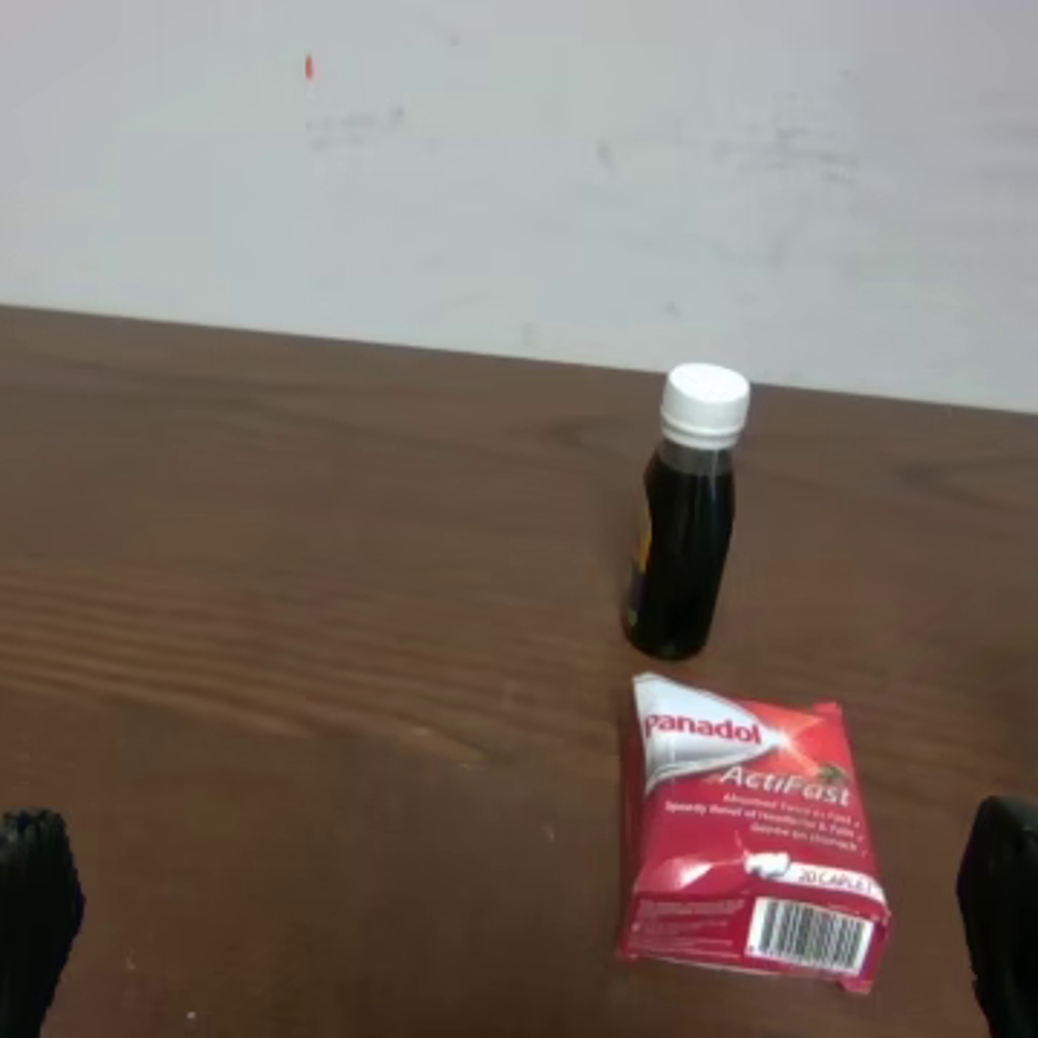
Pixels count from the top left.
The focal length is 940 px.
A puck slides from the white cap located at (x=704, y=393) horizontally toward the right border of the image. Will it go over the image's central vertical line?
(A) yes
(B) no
(B)
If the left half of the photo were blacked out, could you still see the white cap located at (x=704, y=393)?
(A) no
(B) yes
(B)
